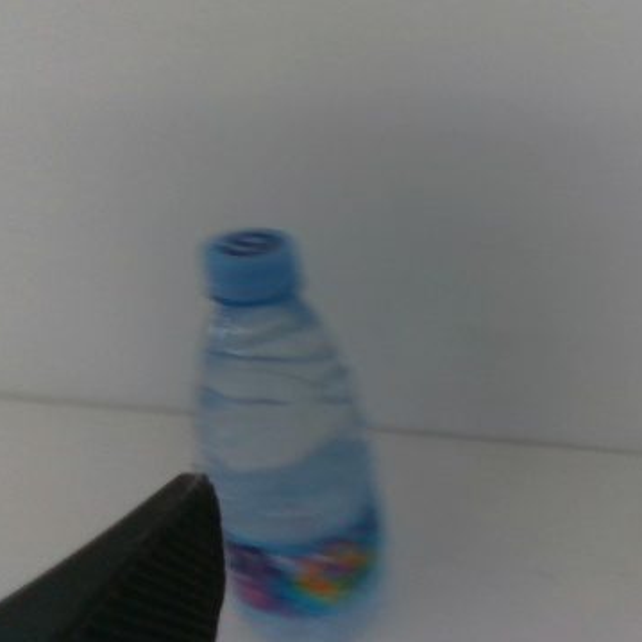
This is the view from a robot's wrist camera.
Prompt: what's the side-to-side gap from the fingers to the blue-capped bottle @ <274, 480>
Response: Probably 5.9 centimeters left.

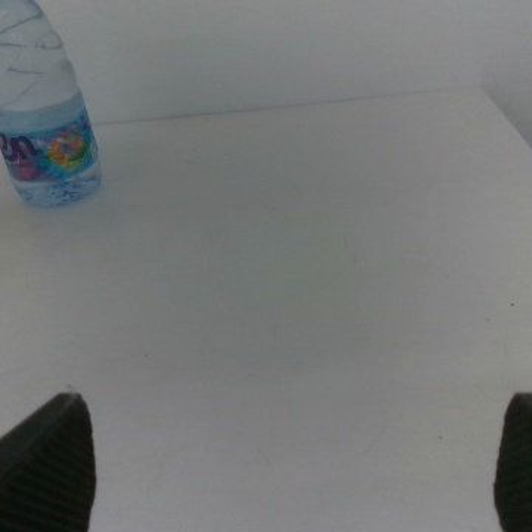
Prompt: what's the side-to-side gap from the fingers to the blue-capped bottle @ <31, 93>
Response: Probably 16.0 centimeters left.

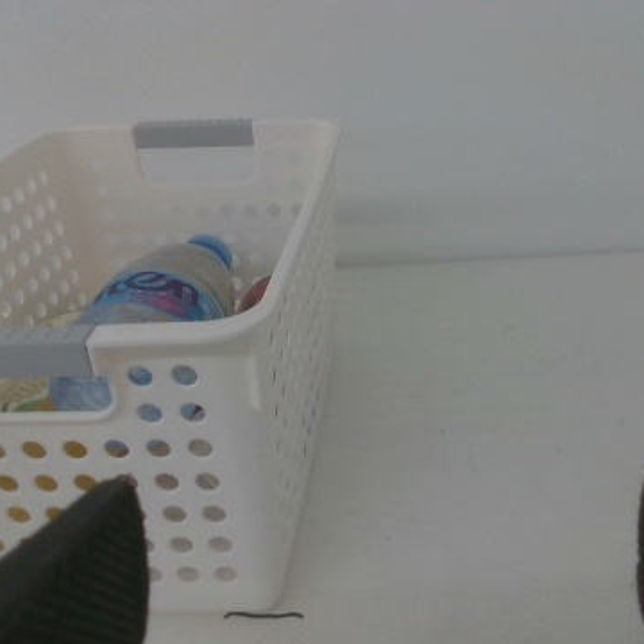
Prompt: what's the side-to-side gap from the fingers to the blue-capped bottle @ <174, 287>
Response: Probably 9.2 centimeters left.

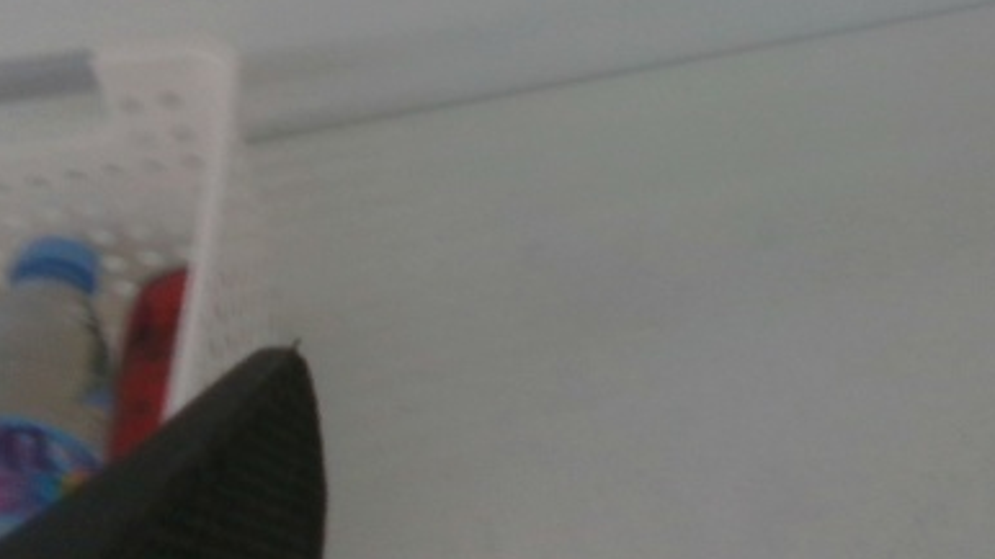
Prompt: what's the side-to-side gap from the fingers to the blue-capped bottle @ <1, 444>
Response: Probably 20.8 centimeters left.

